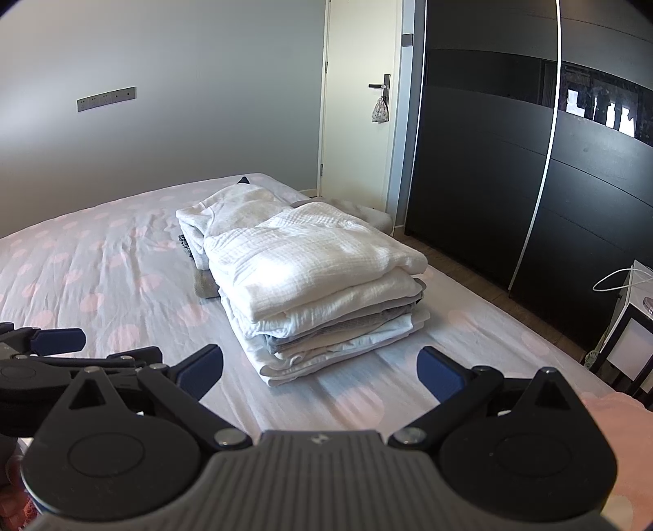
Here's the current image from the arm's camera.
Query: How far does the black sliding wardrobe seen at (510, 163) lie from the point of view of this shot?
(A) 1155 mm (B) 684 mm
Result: (A) 1155 mm
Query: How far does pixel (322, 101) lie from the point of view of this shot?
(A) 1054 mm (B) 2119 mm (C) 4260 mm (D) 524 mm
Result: (B) 2119 mm
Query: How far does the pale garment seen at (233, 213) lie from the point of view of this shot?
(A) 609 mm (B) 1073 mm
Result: (A) 609 mm
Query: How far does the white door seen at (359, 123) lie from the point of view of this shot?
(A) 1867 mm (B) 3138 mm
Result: (A) 1867 mm
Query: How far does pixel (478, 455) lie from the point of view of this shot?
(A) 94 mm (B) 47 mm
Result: (B) 47 mm
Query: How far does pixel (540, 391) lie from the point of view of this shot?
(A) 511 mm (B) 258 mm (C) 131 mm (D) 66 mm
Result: (D) 66 mm
